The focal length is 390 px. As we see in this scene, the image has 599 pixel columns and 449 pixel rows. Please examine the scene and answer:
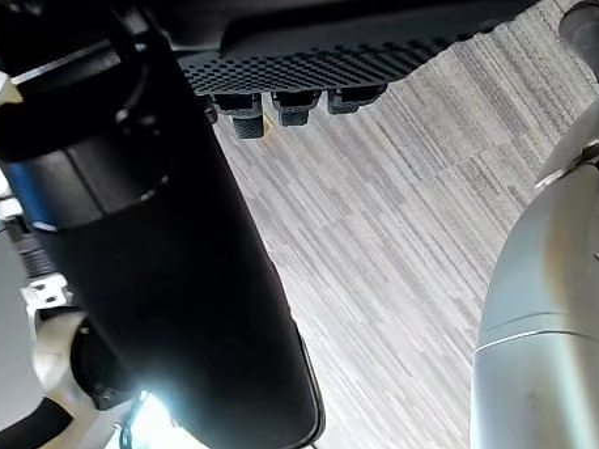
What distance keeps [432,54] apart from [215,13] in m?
0.04

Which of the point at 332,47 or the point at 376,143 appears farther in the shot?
the point at 376,143

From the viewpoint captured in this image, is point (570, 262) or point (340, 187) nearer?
point (570, 262)

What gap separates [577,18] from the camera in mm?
570

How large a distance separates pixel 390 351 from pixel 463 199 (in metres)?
0.92

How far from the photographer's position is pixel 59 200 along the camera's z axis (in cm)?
5.0

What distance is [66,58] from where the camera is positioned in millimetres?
50

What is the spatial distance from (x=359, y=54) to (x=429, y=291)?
1215 mm

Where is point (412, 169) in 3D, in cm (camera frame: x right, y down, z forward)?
(25.8, -12.8, 95.5)

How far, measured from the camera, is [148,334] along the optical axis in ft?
0.21

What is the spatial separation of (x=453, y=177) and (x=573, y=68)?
299 millimetres

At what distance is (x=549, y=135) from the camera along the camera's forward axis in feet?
2.31

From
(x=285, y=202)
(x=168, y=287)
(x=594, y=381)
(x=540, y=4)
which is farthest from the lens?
(x=285, y=202)

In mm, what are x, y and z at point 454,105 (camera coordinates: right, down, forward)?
(285, -222, 779)

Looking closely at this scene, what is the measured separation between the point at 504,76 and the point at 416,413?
152.9 cm

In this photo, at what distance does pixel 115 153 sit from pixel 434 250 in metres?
1.09

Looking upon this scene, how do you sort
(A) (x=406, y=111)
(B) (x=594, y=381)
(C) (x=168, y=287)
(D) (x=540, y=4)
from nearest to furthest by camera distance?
(C) (x=168, y=287)
(B) (x=594, y=381)
(D) (x=540, y=4)
(A) (x=406, y=111)

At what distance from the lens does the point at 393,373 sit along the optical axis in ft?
5.70

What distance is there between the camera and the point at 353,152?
1068 millimetres

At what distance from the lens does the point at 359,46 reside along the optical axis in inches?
2.52

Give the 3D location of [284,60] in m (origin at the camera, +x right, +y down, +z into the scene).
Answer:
(-0.003, -0.028, 0.067)

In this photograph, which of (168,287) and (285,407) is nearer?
(168,287)

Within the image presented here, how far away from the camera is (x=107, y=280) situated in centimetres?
5.7
